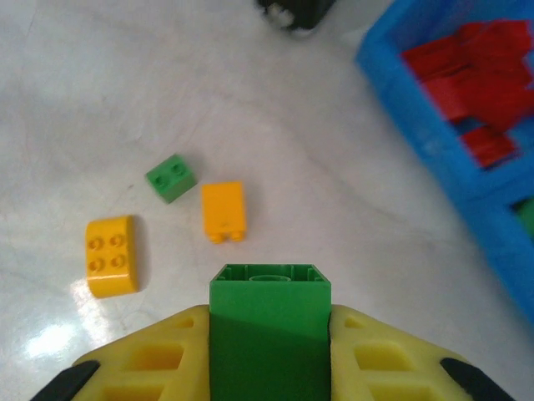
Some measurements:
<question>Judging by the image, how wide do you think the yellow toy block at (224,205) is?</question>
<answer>The estimated width of the yellow toy block at (224,205) is 31 mm.</answer>
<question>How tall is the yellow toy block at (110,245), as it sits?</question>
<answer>The yellow toy block at (110,245) stands 22 mm high.</answer>
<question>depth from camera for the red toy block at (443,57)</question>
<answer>Judging by eye, the red toy block at (443,57) is 292 mm from the camera.</answer>
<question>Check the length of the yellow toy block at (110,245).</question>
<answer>End to end, the yellow toy block at (110,245) spans about 60 mm.</answer>
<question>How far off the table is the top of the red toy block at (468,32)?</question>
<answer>The top of the red toy block at (468,32) is 30 mm above the table.</answer>
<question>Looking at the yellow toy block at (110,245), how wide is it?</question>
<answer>The real width of the yellow toy block at (110,245) is roughly 34 mm.</answer>
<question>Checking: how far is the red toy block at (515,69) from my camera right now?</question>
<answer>From where the picture was taken, the red toy block at (515,69) is about 281 mm away.</answer>
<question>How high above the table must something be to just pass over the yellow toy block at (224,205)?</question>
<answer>The top of the yellow toy block at (224,205) is 31 mm above the table.</answer>
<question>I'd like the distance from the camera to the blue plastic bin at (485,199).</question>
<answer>The camera depth at the blue plastic bin at (485,199) is 228 mm.</answer>
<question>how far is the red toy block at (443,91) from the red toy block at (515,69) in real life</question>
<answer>A string stretched from the red toy block at (515,69) to the red toy block at (443,91) would measure 70 mm.</answer>
